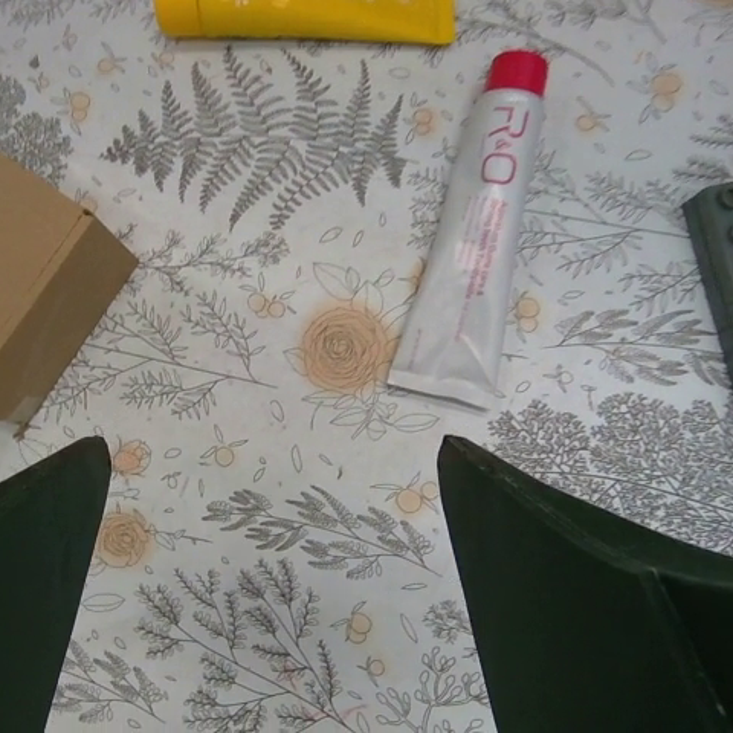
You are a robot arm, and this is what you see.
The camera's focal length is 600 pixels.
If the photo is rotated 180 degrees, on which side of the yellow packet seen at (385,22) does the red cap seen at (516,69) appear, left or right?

left

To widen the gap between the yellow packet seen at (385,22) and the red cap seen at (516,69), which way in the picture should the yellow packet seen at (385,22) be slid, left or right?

left

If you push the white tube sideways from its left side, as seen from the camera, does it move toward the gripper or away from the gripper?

away from the gripper

